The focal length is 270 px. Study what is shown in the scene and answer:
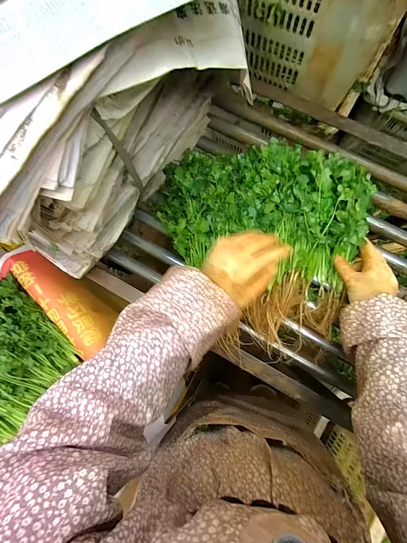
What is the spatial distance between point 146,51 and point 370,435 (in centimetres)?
48.3

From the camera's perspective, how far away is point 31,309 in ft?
1.71

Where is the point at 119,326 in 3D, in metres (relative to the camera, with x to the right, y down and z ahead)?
(-0.123, 0.080, 0.393)

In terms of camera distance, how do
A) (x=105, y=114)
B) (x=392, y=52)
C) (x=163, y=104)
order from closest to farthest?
(x=105, y=114) < (x=163, y=104) < (x=392, y=52)

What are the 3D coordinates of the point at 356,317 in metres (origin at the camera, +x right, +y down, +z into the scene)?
(0.219, 0.065, 0.387)

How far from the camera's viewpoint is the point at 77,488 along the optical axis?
0.711 feet

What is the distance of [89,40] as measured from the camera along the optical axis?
0.23 m

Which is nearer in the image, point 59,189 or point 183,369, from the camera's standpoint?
point 59,189

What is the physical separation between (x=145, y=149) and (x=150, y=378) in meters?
0.34

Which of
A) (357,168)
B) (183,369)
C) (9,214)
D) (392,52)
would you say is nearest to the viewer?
(9,214)

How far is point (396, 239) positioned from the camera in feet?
1.65

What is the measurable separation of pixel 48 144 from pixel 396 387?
18.13 inches

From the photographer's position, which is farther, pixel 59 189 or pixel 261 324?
pixel 261 324

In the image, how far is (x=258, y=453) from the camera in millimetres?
389

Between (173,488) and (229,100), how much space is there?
2.105ft

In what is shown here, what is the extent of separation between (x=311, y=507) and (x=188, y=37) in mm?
571

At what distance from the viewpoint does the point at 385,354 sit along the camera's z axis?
348 millimetres

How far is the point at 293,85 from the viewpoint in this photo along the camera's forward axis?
0.56m

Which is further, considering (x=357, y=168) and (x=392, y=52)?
(x=392, y=52)

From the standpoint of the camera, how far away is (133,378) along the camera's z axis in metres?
0.31

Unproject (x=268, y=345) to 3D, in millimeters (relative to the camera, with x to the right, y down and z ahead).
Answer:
(113, 129, 467)

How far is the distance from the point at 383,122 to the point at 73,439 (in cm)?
135.8

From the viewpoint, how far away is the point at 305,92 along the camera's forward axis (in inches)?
21.98
